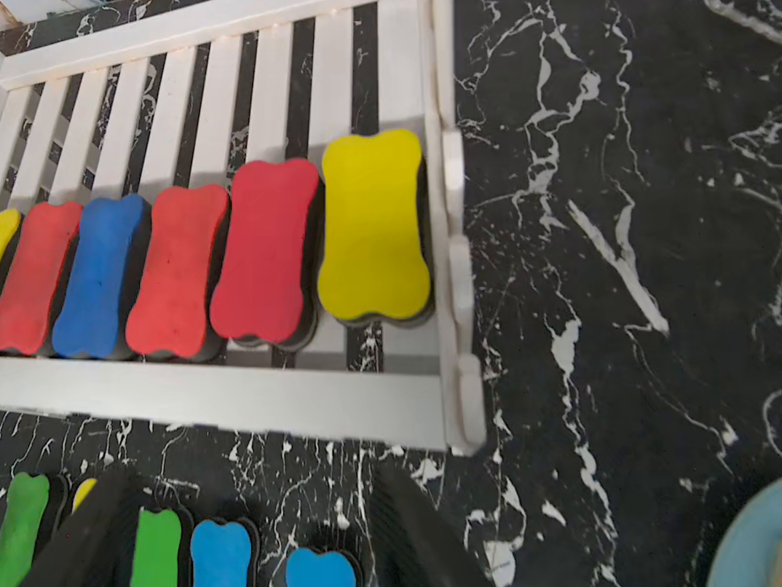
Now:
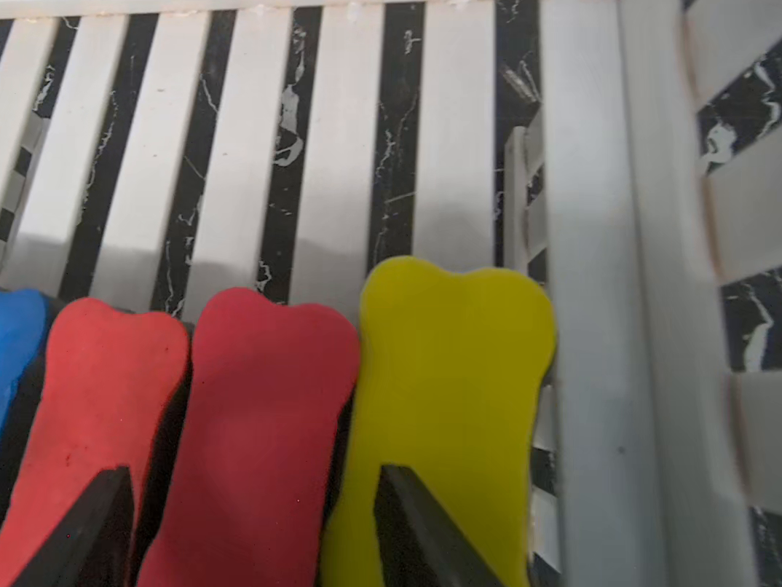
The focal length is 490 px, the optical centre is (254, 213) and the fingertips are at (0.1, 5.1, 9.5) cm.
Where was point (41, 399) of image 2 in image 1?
[151, 238]
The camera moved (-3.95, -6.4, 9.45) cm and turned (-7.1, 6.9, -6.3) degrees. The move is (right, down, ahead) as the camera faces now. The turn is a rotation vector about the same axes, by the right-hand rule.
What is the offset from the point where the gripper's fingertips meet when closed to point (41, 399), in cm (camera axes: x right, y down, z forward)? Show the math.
Same point in image 1: (151, 238)
Lens distortion: small
Without the rotation = (151, 238) rotated by (7.1, -6.9, 6.3) degrees = (88, 162)
Shift in y = 162 - 399 = -237 px
Pixels from centre = 162 - 213 = -51 px
Depth = (focal length · move down - pixels from centre · move ahead) / shift = (490 · (-6.4) - (-51) · 9.45) / (-237) = (-3136 - (-481.95)) / (-237) = -2654.05 / (-237) = 11.2 cm
Right of the camera ≈ -4.9 cm
Down from the camera ≈ 4.0 cm
Offset = (right, down, depth) - fingertips = (-4.9, 4.0, 11.2) - (0.1, 5.1, 9.5) = (-5.0, -1.1, 1.7) cm
Would closing now pinch that exact spot? no
